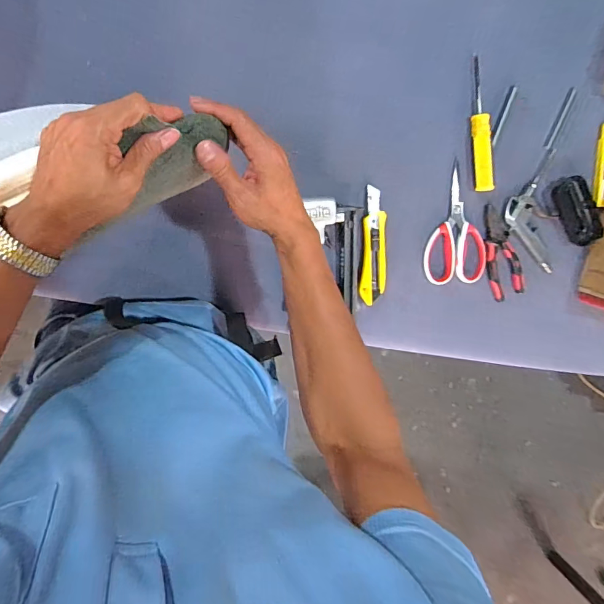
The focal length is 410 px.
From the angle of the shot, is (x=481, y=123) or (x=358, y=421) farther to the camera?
(x=481, y=123)

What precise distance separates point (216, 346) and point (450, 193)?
42.5cm

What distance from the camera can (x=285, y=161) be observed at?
369 millimetres

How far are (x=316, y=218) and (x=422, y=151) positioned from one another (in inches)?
7.91

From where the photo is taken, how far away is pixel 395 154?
1.982ft

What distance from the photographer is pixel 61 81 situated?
46.3 centimetres

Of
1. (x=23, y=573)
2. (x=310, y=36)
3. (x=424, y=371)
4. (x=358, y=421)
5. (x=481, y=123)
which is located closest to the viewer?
(x=23, y=573)

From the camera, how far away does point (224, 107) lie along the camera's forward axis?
350mm

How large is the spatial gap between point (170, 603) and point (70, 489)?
0.09m

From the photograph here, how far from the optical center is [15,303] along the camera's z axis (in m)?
0.29

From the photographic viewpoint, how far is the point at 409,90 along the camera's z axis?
1.914ft

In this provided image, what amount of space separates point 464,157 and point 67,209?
563 mm

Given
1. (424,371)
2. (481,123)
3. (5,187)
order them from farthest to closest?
(424,371), (481,123), (5,187)

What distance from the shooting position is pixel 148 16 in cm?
47.9

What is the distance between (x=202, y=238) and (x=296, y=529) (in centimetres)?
39.9

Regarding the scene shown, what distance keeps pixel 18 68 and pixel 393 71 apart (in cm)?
51.2

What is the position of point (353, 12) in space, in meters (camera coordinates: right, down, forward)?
(0.075, -0.422, 0.540)

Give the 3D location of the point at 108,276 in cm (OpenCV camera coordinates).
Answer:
(-27.2, -4.0, 55.1)

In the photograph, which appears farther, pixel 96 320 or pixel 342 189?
pixel 342 189

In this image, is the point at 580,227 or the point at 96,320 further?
the point at 580,227

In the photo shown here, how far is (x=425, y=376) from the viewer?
1.62 m

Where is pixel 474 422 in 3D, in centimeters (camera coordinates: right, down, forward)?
(67.1, 44.8, 180.5)

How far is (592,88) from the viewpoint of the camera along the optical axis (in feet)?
2.12
